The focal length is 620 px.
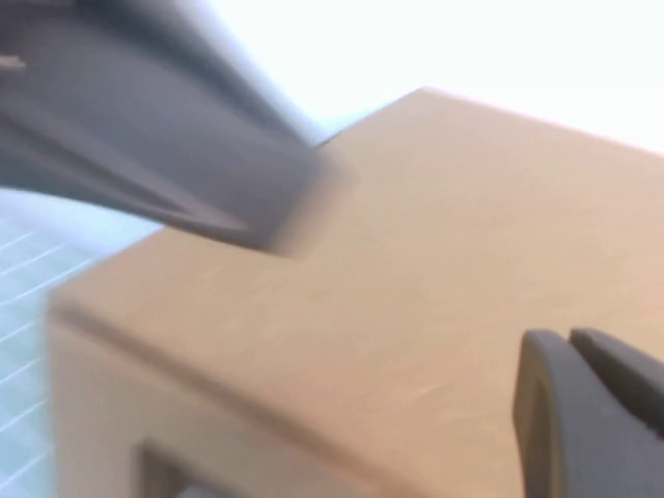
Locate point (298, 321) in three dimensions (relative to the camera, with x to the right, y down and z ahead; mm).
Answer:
(-9, 23, 226)

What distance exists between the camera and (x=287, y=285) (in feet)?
0.797

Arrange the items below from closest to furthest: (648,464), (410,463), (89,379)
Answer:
(648,464)
(410,463)
(89,379)

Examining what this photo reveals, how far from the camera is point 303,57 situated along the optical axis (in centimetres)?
50.2

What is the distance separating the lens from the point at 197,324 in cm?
21.8

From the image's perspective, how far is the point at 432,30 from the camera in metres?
0.448

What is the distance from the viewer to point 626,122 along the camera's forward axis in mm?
413

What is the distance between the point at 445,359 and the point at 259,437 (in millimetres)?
71

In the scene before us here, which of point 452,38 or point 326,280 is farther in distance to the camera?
point 452,38

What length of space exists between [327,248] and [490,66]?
243 mm

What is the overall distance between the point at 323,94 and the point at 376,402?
0.357 m

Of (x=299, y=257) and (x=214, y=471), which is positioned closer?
(x=214, y=471)

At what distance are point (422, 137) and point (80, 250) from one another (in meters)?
0.563

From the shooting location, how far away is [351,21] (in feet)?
1.548

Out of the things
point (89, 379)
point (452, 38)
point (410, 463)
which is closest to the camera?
point (410, 463)

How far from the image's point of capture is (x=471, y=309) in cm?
24.7

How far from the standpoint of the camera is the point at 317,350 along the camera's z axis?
0.214 m

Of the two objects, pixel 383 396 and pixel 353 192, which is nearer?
pixel 383 396

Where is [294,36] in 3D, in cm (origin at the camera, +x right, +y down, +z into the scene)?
(-2.3, -17.4, 49.9)

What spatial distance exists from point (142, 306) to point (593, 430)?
17.5 centimetres

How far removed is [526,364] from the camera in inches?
4.46

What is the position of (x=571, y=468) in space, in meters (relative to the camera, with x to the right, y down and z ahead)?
(0.028, 0.024, 0.072)

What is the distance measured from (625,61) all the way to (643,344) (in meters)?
0.229
